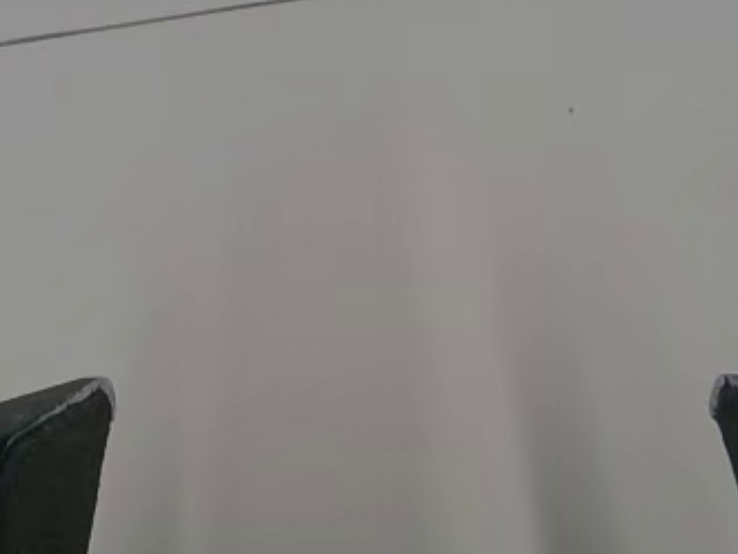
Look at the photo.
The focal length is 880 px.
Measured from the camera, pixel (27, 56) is 11.5 in away.
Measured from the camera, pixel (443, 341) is 7.8 in away.
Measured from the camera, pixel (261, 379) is 7.8 in away.
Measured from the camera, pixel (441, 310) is 8.0 in away.
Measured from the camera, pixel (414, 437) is 7.2 in away.
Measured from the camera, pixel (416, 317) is 8.0 in away.
